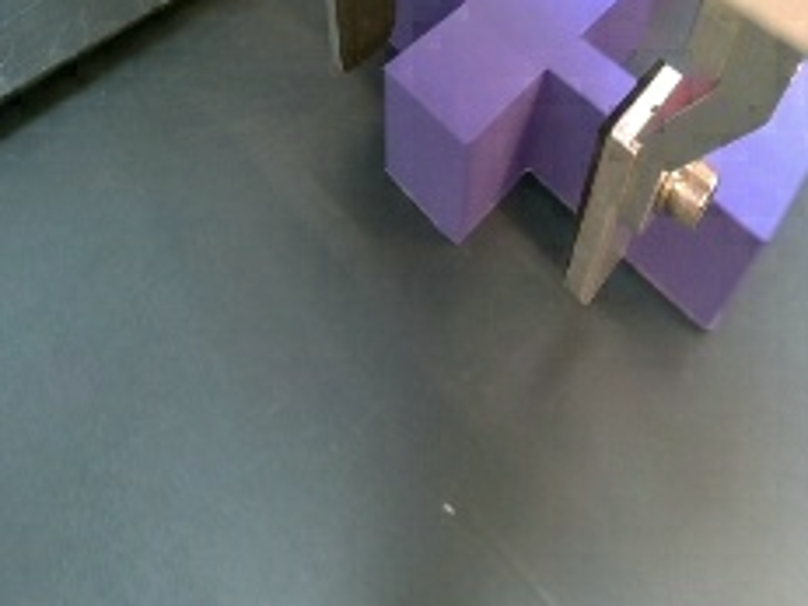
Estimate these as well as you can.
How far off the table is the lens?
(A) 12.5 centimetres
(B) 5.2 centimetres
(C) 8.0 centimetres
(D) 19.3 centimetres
(A) 12.5 centimetres

